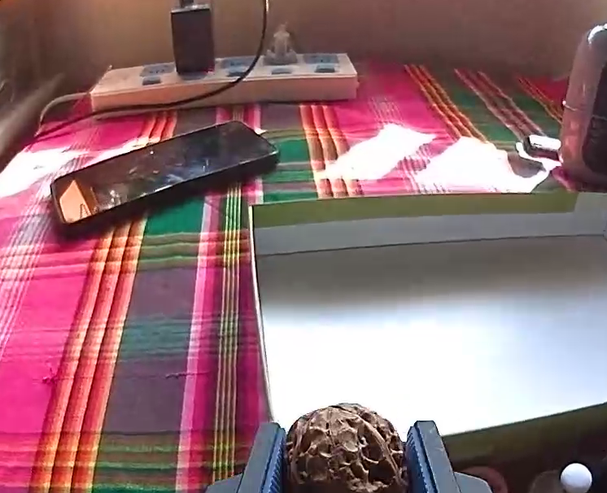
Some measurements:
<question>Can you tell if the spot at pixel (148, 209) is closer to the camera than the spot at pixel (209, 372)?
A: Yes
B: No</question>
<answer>B</answer>
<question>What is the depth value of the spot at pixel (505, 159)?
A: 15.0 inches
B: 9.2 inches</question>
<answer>A</answer>
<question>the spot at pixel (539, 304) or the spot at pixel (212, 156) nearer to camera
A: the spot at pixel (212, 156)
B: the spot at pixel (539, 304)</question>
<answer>B</answer>
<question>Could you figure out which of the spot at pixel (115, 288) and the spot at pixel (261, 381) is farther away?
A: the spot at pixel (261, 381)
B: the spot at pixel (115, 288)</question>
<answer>B</answer>
